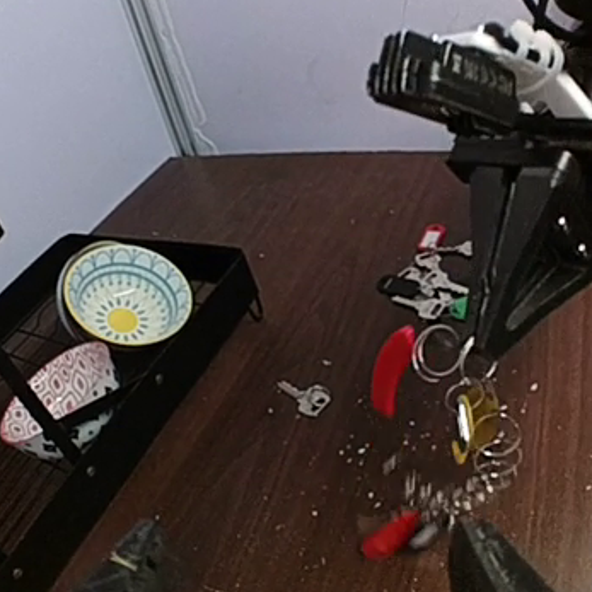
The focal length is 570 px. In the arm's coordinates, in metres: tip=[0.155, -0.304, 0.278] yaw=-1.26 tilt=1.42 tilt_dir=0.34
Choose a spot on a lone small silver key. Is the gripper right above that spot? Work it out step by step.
Lone small silver key: pixel (302, 398)
Going straight down, the gripper lands: below the picture
Offset right in the picture: about -0.070 m
Offset up in the picture: about 0.275 m
Picture right, in the arm's axes = (cos(yaw), sin(yaw)) = (cos(-1.26), sin(-1.26)) = (0.306, -0.952)
Picture up, in the arm's axes = (-sin(yaw), cos(yaw)) = (0.952, 0.306)
Move = offset right * picture right + offset up * picture up = -0.070 * (0.306, -0.952) + 0.275 * (0.952, 0.306) = (0.240, 0.151) m
Goal = tip + move = (0.155, -0.304) + (0.240, 0.151) = (0.395, -0.153) m
Length of the move = sqrt(0.240^2 + 0.151^2) = 0.284 m
Lined up (within 0.02 m)? 0.284 >= 0.02, so no
